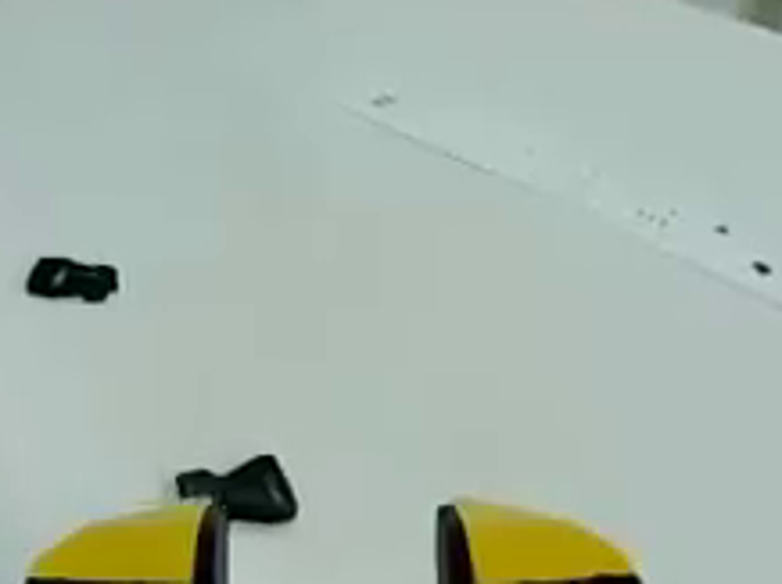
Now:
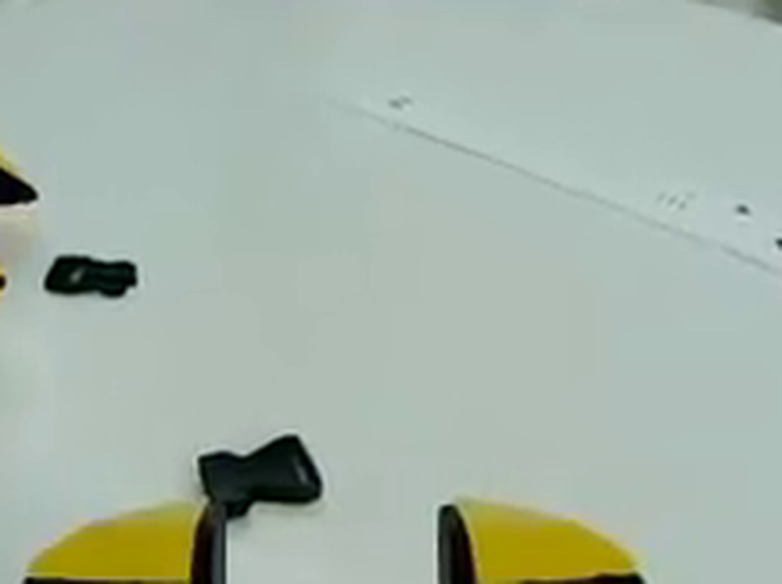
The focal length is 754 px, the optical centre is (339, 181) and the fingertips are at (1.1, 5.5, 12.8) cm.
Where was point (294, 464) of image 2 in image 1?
[269, 484]
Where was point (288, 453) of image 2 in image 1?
[264, 472]
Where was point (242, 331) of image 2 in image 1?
[221, 339]
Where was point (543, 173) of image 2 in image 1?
[524, 182]
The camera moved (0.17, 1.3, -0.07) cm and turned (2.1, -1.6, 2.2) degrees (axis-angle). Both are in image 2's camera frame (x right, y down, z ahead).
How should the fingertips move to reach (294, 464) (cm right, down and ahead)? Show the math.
Match in image 1: (269, 484)
Lens distortion: significant, but it mostly cancels in the depth
Corrected for the turn = (269, 484) rotated by (-2.1, 1.6, -2.2) degrees = (302, 518)
Shift in y = 518 - 464 = 54 px
Pixels from centre = 518 - 181 = 337 px
Depth = (focal length * move down - pixels from centre * move ahead) / shift = (754 * 1.3 - 337 * (-0.07)) / 54 = (980.2 - (-23.59)) / 54 = 1003.79 / 54 = 18.6 cm
Right of the camera: about -1.2 cm
Down from the camera: about 7.3 cm
Offset = (right, down, depth) - fingertips = (-1.2, 7.3, 18.6) - (1.1, 5.5, 12.8) = (-2.3, 1.8, 5.8) cm
Between the fingers? no
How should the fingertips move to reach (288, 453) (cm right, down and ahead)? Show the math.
Match in image 1: (264, 472)
Lens distortion: significant, but it mostly cancels in the depth
Corrected for the turn = (264, 472) rotated by (-2.1, 1.6, -2.2) degrees = (296, 506)
Shift in y = 506 - 453 = 53 px
Pixels from centre = 506 - 181 = 325 px
Depth = (focal length * move down - pixels from centre * move ahead) / shift = (754 * 1.3 - 325 * (-0.07)) / 53 = (980.2 - (-22.75)) / 53 = 1002.95 / 53 = 18.9 cm
Right of the camera: about -1.3 cm
Down from the camera: about 7.2 cm
Offset = (right, down, depth) - fingertips = (-1.3, 7.2, 18.9) - (1.1, 5.5, 12.8) = (-2.4, 1.7, 6.1) cm
Between the fingers? no
